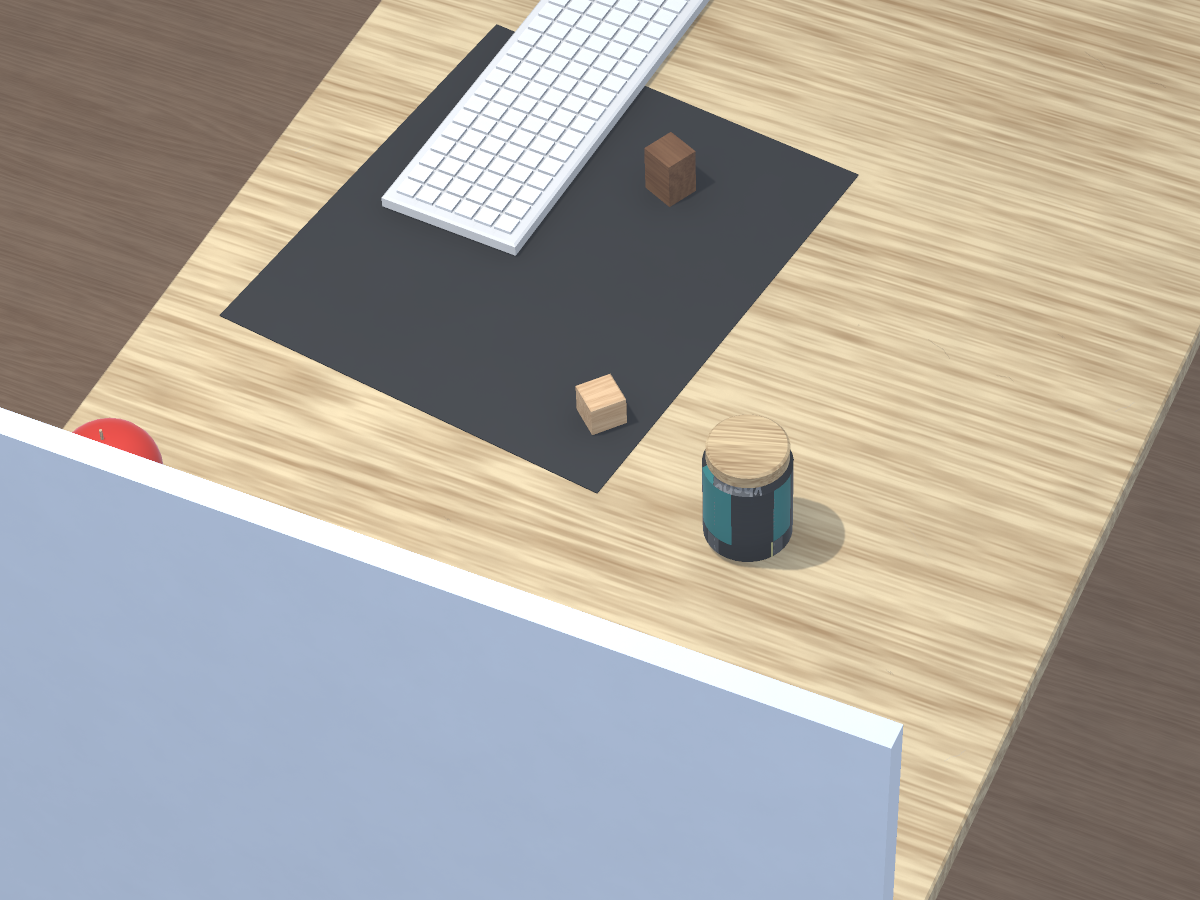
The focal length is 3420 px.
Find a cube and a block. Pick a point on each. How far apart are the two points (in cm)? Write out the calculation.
Cube: at (601, 404), depth ≈ 271.5 cm
Block: at (670, 169), depth ≈ 286.6 cm
Difference in the image plane ≈ 20.7 cm
Depth difference = 286.6 - 271.5 = 15.1 cm
Distance = sqrt(difference in the image plane^2 + depth difference^2) = sqrt(20.7^2 + 15.1^2) = 25.6 cm
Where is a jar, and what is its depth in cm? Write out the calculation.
Location: (747, 488)
Edge pixels: (748, 414), (748, 561)
Span in the image = 561 - 414 = 147 px
True span ≈ 11.6 cm
Distance = focal length * true span / span in the image = 3420 * 11.6 / 147 = 269.9 cm
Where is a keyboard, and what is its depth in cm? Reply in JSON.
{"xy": [537, 116], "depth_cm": 295.3}
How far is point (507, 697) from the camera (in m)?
2.254
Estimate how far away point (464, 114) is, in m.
2.955
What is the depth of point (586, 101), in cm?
296.2
